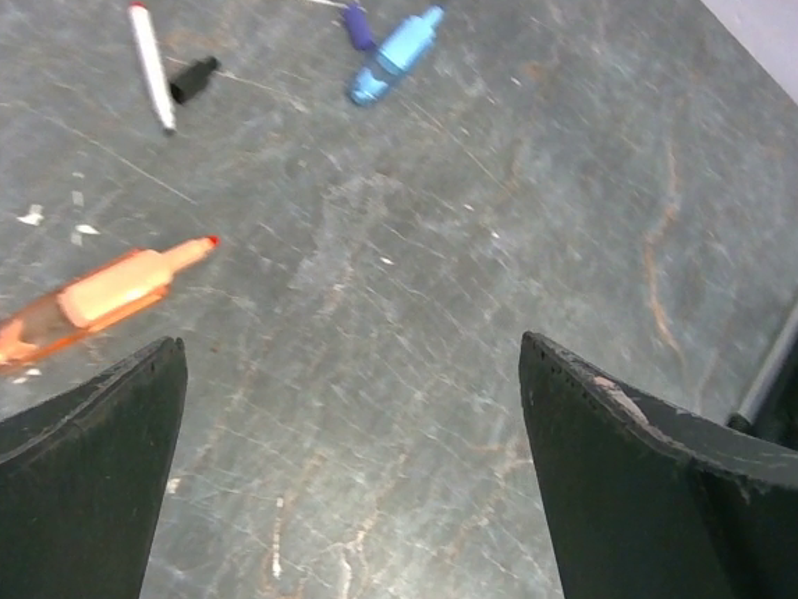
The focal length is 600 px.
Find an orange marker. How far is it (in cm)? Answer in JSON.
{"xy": [121, 289], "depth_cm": 27.6}
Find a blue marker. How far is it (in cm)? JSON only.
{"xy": [408, 42], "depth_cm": 39.8}
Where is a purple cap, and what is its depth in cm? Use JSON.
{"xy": [351, 14], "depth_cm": 39.8}
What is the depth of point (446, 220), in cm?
37.2
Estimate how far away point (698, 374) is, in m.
0.40
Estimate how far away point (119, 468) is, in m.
0.11
